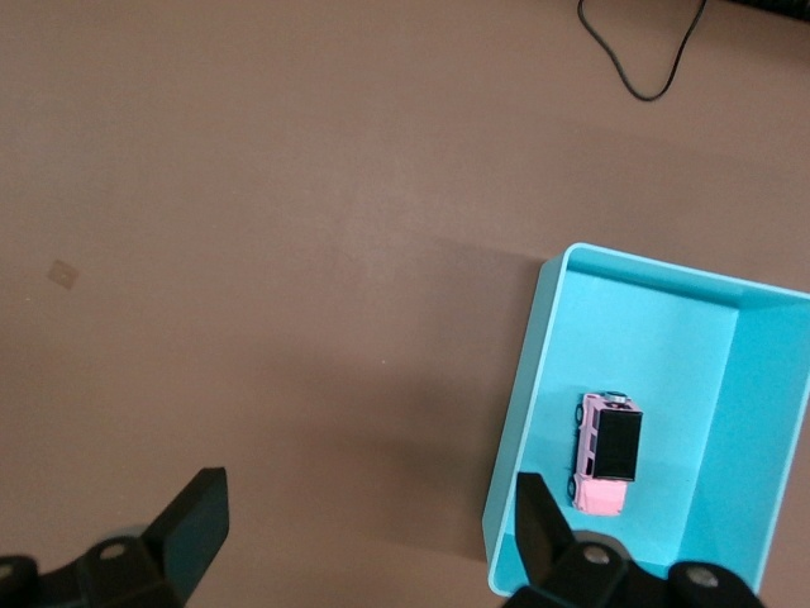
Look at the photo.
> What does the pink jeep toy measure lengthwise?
~5.0 inches
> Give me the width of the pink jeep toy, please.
~2.3 inches
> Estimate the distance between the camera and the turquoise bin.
~20.7 inches
